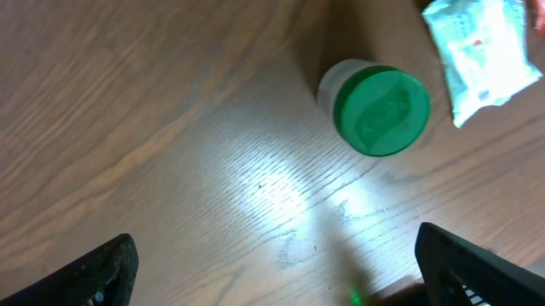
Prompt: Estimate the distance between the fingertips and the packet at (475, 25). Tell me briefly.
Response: About 26.3 centimeters.

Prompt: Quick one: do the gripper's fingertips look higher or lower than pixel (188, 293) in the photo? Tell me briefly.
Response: In the photo, the gripper's fingertips appear higher than pixel (188, 293).

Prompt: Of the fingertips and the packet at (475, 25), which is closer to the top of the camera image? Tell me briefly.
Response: The packet at (475, 25) is nearer the top of the camera image than the fingertips.

